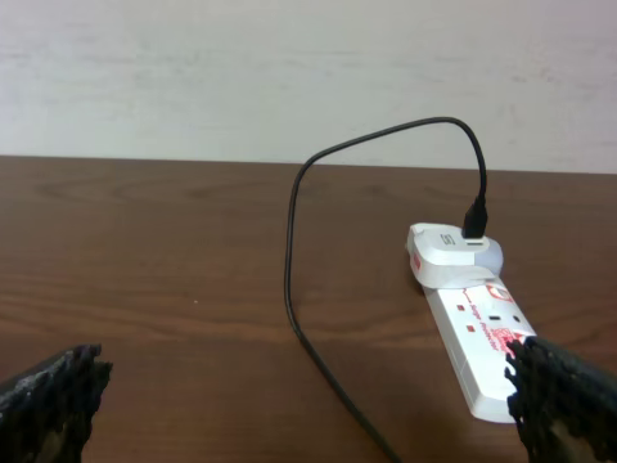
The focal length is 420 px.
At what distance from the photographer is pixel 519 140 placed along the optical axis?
610 mm

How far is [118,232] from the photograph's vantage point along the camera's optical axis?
0.443 meters

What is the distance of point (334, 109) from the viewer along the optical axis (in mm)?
580

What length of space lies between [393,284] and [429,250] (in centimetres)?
5.8

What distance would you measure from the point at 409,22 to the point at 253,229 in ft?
1.080

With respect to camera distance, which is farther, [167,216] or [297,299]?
[167,216]

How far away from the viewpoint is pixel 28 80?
55.2 centimetres

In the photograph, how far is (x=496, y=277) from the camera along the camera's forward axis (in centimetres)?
35.9

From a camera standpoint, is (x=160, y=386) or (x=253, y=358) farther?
(x=253, y=358)

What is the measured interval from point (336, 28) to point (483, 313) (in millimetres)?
393

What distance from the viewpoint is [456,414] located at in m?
0.272

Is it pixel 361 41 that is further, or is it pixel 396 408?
pixel 361 41

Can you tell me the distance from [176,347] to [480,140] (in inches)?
19.99

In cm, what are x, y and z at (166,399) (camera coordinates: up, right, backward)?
(-11.1, -9.4, -27.3)

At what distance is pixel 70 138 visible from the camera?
594mm

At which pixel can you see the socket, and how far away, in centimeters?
(483, 340), 29.9 centimeters

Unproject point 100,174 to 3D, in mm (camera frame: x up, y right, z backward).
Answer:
(79, -287, -565)

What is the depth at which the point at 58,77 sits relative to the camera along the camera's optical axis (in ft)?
1.806
